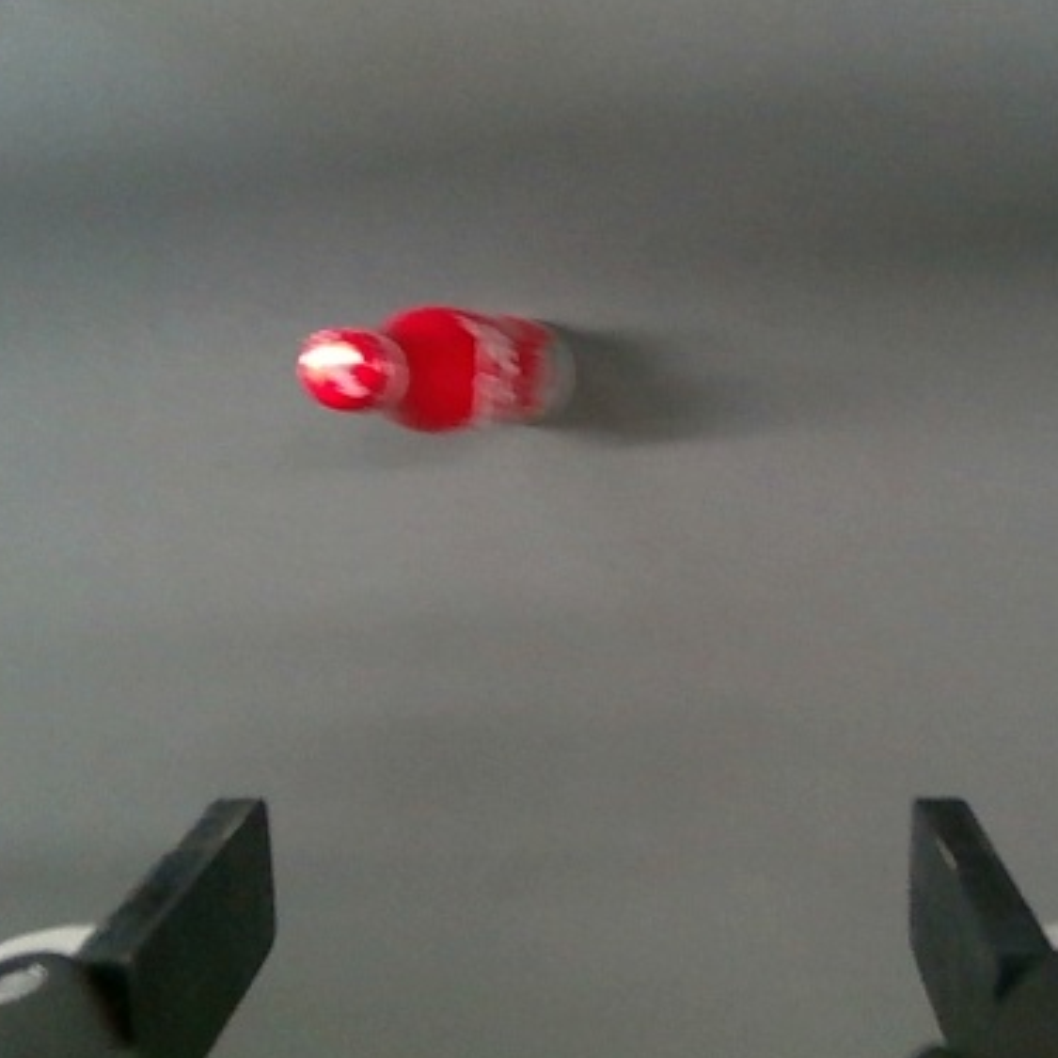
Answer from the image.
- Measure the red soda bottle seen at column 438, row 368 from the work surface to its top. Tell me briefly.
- It's 0.183 m tall.
